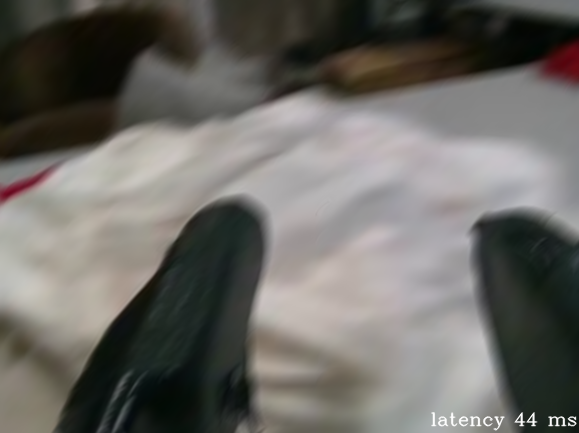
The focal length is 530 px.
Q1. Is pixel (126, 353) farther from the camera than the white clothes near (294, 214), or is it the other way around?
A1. The white clothes near (294, 214)

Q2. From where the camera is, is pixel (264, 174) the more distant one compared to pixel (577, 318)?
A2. Yes

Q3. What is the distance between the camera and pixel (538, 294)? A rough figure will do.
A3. 73 millimeters

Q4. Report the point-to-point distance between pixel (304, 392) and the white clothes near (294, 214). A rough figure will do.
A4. 72 millimeters

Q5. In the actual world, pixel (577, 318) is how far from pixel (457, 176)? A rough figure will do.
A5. 192 millimeters

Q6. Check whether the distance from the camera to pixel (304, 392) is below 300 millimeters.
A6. Yes

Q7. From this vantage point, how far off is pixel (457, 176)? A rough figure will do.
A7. 249 millimeters

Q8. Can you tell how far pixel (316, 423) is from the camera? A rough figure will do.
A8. 176 millimeters

